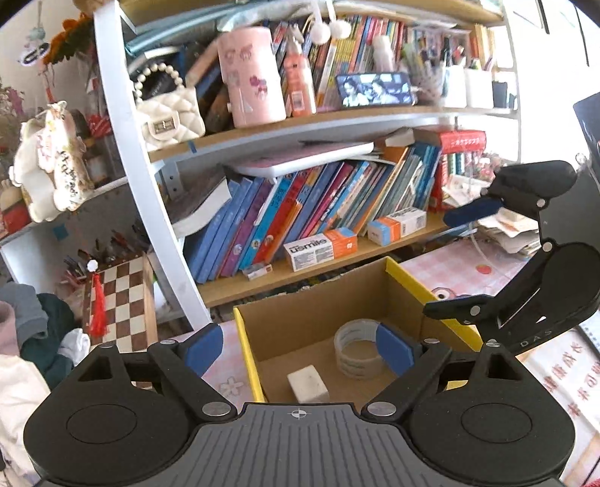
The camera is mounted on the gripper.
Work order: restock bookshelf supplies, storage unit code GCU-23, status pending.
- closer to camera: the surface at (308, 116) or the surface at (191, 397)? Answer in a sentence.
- In the comparison between the surface at (308, 116) and the surface at (191, 397), the closer to the camera is the surface at (191, 397).
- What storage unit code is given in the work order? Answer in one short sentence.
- The storage unit code is GCU-23.
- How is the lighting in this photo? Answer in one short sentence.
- The scene is brightly lit, with very bright areas towards the upper right.
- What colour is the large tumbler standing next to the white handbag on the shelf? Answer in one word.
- Pink
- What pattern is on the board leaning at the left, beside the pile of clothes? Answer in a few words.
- A brown and white checkerboard
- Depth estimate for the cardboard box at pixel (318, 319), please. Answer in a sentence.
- The z-distance from the camera to the cardboard box at pixel (318, 319) is 407mm.
